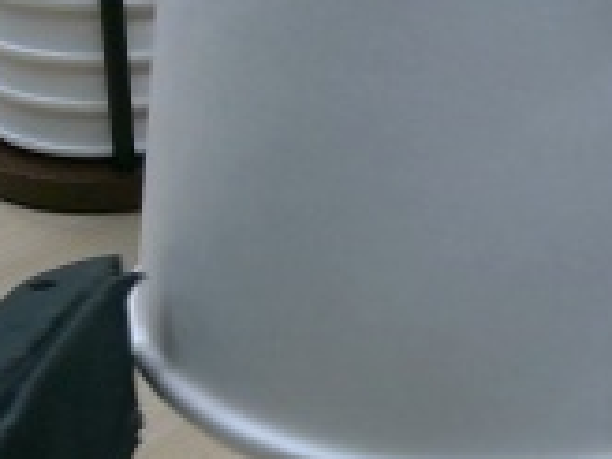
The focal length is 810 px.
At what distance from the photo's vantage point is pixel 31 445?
7.3cm

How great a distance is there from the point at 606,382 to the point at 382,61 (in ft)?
0.143

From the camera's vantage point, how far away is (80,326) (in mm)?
82

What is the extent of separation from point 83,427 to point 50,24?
0.580ft

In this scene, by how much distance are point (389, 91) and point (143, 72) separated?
7.05 inches

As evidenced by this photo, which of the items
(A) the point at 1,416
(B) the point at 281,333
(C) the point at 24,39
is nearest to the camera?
(A) the point at 1,416

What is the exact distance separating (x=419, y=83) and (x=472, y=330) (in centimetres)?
2.7

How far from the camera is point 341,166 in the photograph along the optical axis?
82 mm

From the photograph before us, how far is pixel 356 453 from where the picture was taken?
9.1cm

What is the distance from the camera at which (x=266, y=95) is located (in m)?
0.084

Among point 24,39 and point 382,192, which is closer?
point 382,192

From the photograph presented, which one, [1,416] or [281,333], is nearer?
[1,416]

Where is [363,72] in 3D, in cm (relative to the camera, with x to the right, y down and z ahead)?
(0.6, -1.5, 7.7)

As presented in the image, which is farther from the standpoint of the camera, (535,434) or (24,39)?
(24,39)

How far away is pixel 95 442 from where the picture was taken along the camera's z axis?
0.086 m

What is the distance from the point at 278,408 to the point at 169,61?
1.66 inches

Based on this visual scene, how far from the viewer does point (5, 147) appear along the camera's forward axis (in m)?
0.262

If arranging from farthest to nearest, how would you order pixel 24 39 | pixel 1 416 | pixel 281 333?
1. pixel 24 39
2. pixel 281 333
3. pixel 1 416

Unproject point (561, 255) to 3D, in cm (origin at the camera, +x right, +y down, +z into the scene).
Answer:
(2.6, 0.3, 8.1)

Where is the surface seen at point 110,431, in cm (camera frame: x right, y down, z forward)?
(-2.1, 2.2, 9.0)

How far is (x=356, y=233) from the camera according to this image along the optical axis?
8.4cm

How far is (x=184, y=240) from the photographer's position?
94mm
